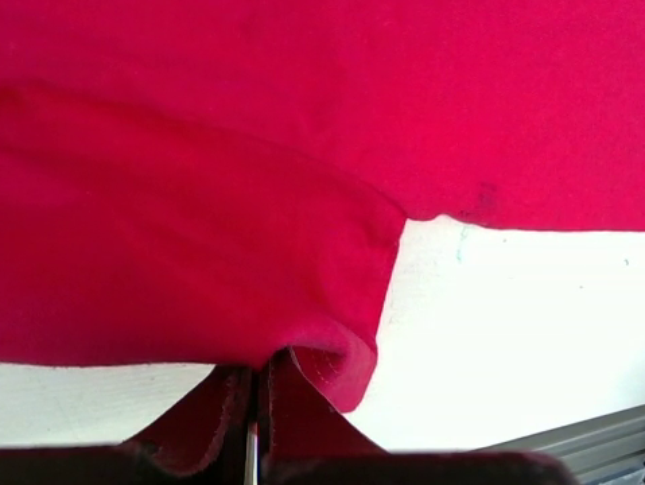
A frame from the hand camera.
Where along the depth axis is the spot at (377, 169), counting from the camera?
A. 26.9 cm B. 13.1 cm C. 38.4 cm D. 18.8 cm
D
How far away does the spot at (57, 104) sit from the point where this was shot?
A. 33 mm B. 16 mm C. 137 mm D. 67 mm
C
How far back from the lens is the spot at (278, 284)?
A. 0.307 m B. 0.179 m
B
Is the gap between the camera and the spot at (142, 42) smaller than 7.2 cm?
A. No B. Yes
A
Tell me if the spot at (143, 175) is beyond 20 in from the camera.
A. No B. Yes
A
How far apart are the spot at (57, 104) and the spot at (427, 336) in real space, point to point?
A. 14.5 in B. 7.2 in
B
